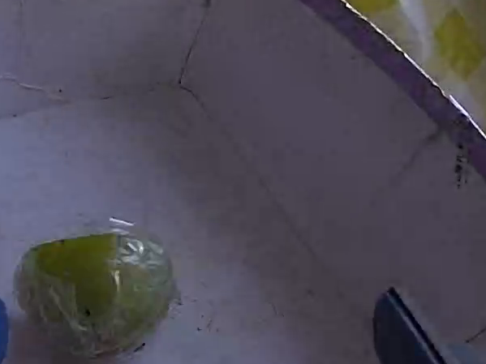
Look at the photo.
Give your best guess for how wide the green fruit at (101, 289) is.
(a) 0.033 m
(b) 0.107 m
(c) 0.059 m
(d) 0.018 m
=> (c) 0.059 m
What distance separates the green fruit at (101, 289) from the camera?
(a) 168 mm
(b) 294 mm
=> (a) 168 mm
